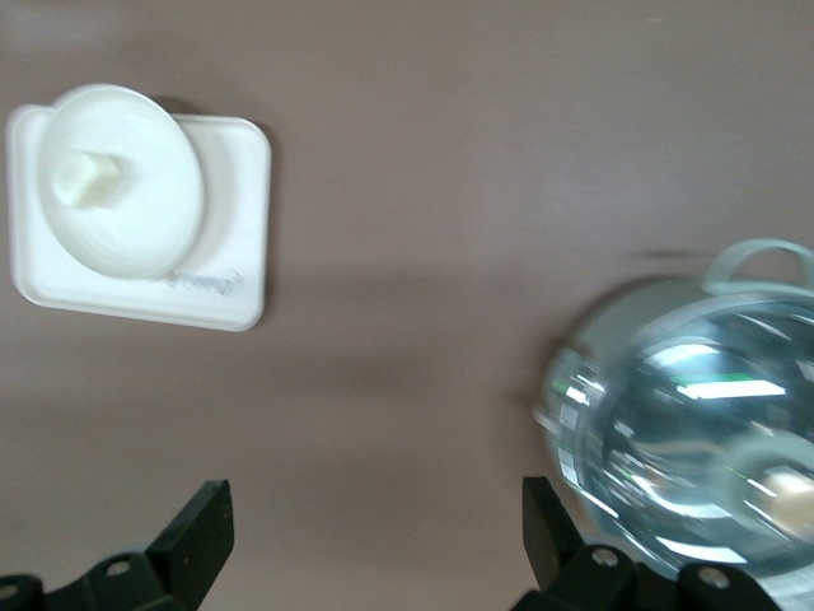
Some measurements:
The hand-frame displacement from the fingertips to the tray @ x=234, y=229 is 17.4 cm left, 10.0 cm up and 37.9 cm forward.
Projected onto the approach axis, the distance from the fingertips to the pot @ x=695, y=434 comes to 26.1 cm.
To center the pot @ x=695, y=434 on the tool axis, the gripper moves 26.7 cm right and 8.5 cm down.
